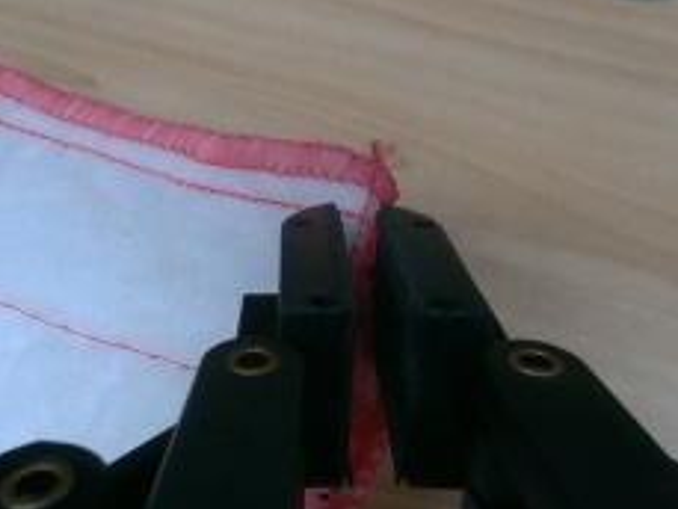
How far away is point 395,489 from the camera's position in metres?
0.14

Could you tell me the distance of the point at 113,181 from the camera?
116 mm

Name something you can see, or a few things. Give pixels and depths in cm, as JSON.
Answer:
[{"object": "cloth", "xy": [37, 264], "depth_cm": 11.4}]

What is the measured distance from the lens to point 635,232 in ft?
0.53

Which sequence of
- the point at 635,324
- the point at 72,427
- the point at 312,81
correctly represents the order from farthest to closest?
the point at 312,81
the point at 635,324
the point at 72,427

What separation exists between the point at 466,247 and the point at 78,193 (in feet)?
0.30

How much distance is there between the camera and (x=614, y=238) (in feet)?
0.52

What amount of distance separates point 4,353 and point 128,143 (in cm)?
4.4

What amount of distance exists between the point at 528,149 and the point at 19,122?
0.12 meters

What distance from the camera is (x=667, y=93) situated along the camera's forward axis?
178 millimetres

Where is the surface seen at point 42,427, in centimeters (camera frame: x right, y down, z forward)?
(-4.9, 2.9, 10.4)

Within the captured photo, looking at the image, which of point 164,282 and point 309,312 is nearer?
point 309,312

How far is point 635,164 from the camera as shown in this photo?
16.8 cm

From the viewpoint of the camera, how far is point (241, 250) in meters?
0.10

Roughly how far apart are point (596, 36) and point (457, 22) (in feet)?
0.13

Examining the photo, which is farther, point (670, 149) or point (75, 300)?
point (670, 149)

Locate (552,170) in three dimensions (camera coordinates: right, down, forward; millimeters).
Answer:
(54, -22, 169)

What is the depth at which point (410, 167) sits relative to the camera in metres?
0.17
